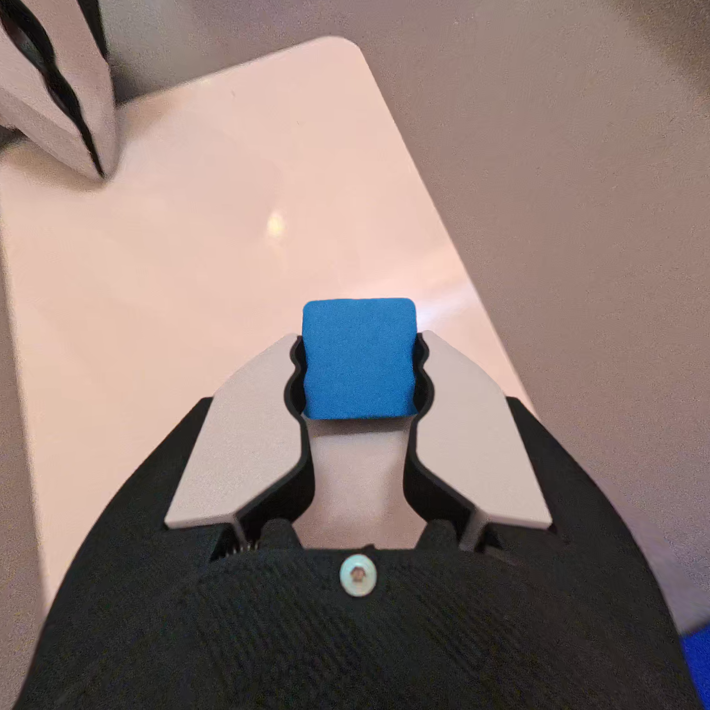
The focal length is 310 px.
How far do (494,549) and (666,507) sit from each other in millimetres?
128

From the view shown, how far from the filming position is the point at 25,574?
0.470ft

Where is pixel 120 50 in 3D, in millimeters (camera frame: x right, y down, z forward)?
(-152, -197, 206)

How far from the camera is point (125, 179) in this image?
0.606ft

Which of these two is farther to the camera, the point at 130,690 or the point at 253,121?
the point at 253,121

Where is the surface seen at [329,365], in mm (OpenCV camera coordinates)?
(-10, 4, 130)

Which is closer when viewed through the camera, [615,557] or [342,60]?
[615,557]

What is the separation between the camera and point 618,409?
0.140m

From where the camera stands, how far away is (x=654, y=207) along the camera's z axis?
159 millimetres

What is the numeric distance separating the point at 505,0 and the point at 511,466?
0.280 meters

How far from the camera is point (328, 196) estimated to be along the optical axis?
0.569 feet

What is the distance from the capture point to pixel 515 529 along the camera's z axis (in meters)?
0.060

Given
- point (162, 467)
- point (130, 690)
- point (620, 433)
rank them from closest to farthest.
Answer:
1. point (130, 690)
2. point (162, 467)
3. point (620, 433)

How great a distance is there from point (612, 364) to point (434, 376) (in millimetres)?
104

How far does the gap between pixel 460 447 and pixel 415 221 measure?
0.130 m

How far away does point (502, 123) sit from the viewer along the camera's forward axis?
176 millimetres

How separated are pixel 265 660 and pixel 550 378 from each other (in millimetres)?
149

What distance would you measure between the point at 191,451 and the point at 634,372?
181 mm

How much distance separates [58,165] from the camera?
0.190m

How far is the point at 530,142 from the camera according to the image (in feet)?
0.567

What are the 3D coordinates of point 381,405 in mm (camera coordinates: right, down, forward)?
(11, 20, 127)

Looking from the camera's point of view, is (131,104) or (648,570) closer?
(648,570)

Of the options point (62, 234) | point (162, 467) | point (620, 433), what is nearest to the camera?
point (162, 467)
